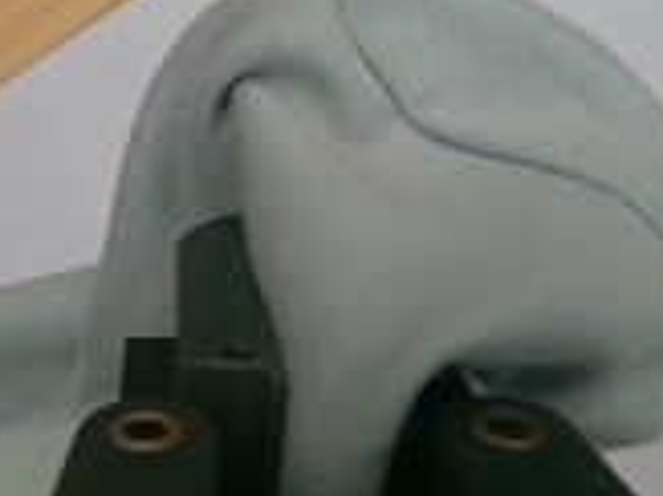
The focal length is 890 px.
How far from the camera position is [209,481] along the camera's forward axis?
6.7 centimetres

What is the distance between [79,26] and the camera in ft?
1.301

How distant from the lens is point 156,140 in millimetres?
127

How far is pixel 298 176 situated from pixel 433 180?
1.4 centimetres

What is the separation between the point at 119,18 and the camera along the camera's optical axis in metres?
0.377

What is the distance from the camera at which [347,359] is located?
83mm

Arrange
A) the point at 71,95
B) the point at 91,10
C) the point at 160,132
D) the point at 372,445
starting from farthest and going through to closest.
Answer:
the point at 91,10 → the point at 71,95 → the point at 160,132 → the point at 372,445

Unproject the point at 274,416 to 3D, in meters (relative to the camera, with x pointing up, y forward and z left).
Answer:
(-0.016, 0.082, 0.005)

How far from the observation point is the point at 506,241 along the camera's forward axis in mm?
95

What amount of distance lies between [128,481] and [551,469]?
3.2 centimetres

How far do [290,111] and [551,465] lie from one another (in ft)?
0.168

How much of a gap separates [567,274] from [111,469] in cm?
5.2

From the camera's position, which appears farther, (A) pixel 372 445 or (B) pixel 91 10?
(B) pixel 91 10

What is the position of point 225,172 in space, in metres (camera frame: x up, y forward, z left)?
(0.010, 0.117, 0.014)

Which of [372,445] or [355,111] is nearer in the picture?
[372,445]

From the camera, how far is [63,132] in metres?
0.358

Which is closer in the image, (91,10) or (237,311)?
(237,311)

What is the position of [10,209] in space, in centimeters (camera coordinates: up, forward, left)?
(1.6, 34.5, 13.1)

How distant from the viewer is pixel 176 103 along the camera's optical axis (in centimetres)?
12.0

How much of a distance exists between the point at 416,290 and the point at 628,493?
1.04 inches

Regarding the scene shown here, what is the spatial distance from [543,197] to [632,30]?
332 millimetres

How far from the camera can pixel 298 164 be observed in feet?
0.316

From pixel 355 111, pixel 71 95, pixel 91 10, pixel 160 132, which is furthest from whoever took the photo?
pixel 91 10
